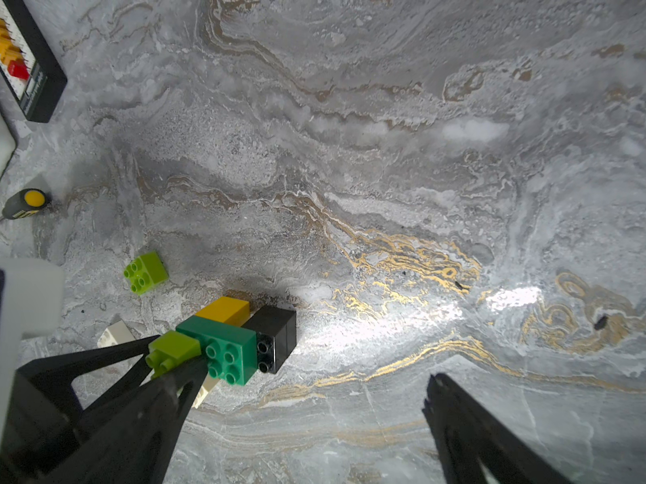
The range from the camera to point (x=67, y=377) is fifteen centimetres.
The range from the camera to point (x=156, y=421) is eight centimetres.
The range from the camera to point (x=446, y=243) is eighteen centimetres.
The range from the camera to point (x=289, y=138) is twenty centimetres.
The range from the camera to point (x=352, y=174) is nineteen centimetres.
